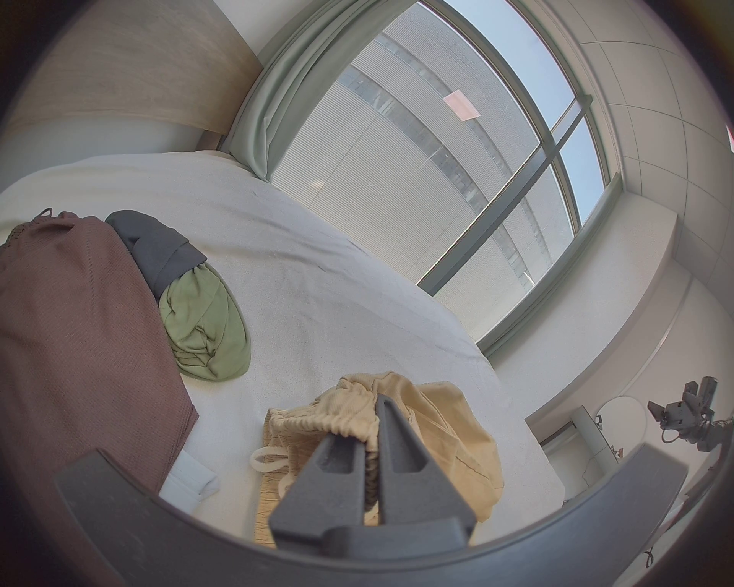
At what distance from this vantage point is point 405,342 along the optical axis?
0.539m

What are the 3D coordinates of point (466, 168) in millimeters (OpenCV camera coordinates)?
(677, -854, 1123)

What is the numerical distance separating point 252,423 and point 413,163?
136.0cm

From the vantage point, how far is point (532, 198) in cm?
120.8

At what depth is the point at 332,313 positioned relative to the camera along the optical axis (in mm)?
405

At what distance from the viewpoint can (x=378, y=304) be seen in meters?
0.614

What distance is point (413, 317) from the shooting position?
750 mm

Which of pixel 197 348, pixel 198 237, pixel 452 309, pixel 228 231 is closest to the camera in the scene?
pixel 197 348

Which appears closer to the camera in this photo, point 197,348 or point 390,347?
point 197,348

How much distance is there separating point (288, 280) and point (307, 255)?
16.4cm

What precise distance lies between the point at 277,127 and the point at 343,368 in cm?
105.6

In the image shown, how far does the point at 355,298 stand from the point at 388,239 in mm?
879

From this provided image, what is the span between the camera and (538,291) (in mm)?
1530

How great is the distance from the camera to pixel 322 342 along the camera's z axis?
0.321 meters

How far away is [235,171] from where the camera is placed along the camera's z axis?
641mm

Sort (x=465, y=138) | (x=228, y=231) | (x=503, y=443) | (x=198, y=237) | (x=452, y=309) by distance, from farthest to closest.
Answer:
1. (x=452, y=309)
2. (x=465, y=138)
3. (x=503, y=443)
4. (x=228, y=231)
5. (x=198, y=237)

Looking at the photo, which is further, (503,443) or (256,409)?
(503,443)

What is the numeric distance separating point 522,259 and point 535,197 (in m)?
0.552

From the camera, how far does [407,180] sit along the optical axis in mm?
1120

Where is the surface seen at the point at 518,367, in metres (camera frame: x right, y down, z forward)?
(1.458, 0.703, 1.547)

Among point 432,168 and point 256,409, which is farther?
point 432,168

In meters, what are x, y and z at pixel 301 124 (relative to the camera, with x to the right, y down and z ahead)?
(-0.309, -0.810, 0.739)

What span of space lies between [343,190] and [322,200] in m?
0.137
